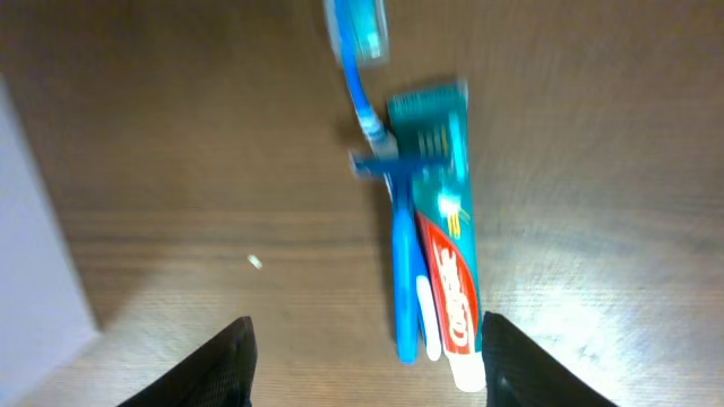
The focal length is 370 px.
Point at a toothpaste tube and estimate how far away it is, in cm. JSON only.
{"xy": [428, 112], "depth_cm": 16.3}
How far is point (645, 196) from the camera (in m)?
0.17
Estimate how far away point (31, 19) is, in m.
0.18
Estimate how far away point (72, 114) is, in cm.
19.2
